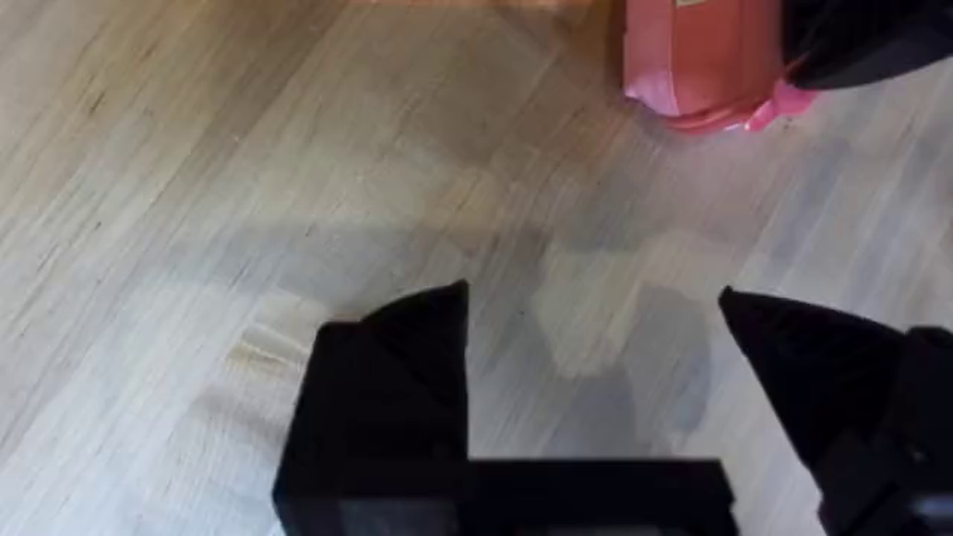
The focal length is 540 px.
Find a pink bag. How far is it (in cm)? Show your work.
Pixel: (700, 61)
Opposite edges: (623, 66), (783, 66)
Size in pixels = 783 - 623 = 160 px
Actual size ≈ 6.5 cm
Depth = focal length × actual size / size in pixels = 540 × 6.5 / 160 = 21.9 cm
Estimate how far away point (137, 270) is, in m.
0.223
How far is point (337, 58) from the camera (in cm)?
24.7
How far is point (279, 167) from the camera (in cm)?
23.7
